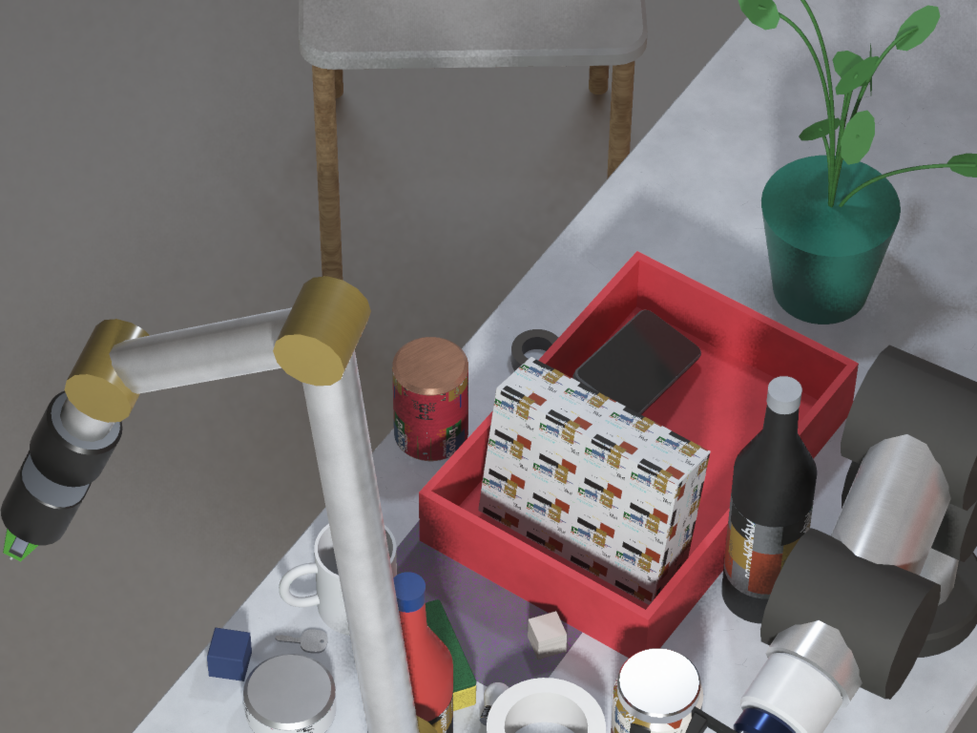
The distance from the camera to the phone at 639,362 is 324cm.
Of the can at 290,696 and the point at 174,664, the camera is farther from the point at 174,664.
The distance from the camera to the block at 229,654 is 304cm.
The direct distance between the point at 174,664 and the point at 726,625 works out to 113cm.
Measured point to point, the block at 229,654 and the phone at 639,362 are 52cm apart.
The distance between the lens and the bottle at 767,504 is 297cm.
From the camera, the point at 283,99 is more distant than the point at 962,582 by 159cm.
